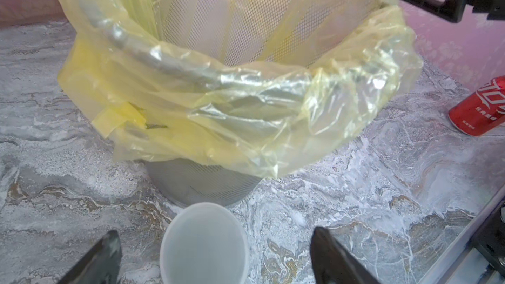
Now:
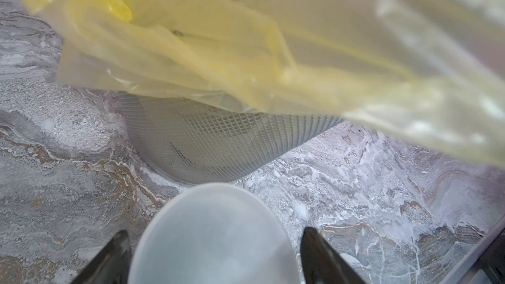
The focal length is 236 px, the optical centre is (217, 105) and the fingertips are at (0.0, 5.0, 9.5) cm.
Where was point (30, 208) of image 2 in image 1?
[87, 246]
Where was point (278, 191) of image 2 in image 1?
[277, 205]
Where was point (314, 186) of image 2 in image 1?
[308, 195]
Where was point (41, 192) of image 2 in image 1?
[93, 233]
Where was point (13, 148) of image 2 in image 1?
[69, 203]
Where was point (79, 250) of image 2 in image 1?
[126, 273]
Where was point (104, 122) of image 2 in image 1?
[131, 171]
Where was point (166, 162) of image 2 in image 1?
[182, 195]
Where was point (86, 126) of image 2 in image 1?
[119, 176]
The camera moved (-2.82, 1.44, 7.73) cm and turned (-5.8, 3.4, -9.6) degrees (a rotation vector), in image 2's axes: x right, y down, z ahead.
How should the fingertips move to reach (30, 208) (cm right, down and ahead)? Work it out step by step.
Match in image 1: (87, 246)
Lens distortion: small, but non-square pixels can throw off triangulation
Estimated depth ≈ 21.3 cm
Right of the camera ≈ -16.8 cm
Down from the camera ≈ 8.7 cm
From the fingertips = (right, down, depth) − fingertips = (-16.8, 8.7, 21.3) − (0.0, 5.0, 9.5) = (-16.8, 3.7, 11.8) cm
Would the fingertips close on that exact spot? no
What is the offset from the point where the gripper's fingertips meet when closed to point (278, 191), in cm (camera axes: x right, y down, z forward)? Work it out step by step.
Match in image 1: (277, 205)
Lens distortion: small
Corrected for the turn = (277, 205) rotated by (5.8, -3.4, 9.6) degrees = (246, 184)
Shift in x = 246 − 278 = -32 px
Pixels from centre = 246 − 217 = 29 px
Depth = (focal length × move right − pixels from centre × move ahead) / shift = (236 × (-2.82) − 29 × 7.73) / (-32) = (-665.52 − 224.17) / (-32) = -889.69 / (-32) = 27.8 cm
Right of the camera ≈ 7.3 cm
Down from the camera ≈ 9.5 cm
From the fingertips = (right, down, depth) − fingertips = (7.3, 9.5, 27.8) − (0.0, 5.0, 9.5) = (7.3, 4.5, 18.3) cm
Would the fingertips close on that exact spot? no
